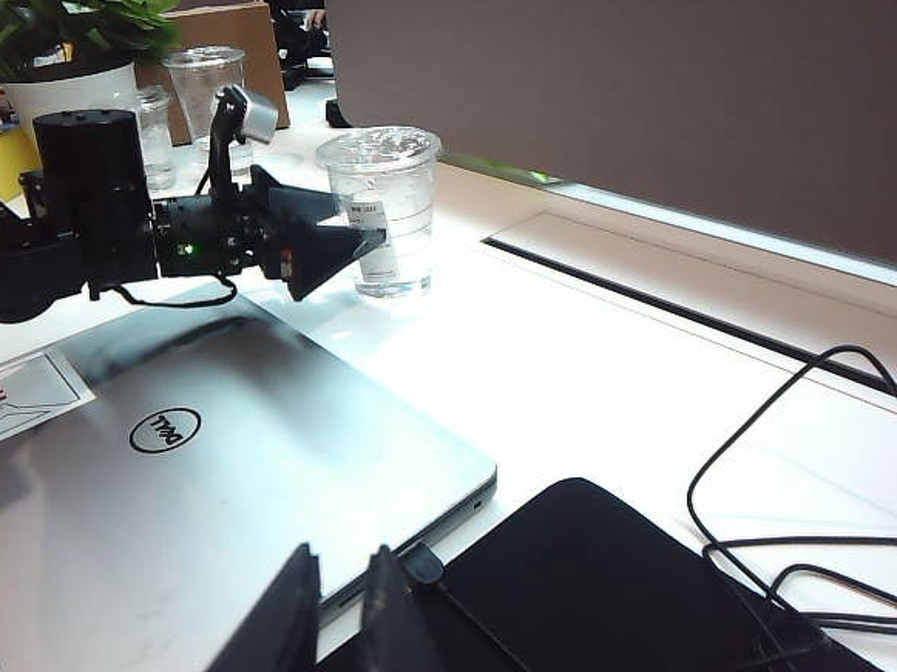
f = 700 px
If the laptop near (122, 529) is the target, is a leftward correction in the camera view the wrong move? No.
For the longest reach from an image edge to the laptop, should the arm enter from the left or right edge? Right.
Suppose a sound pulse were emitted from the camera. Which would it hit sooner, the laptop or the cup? The laptop.
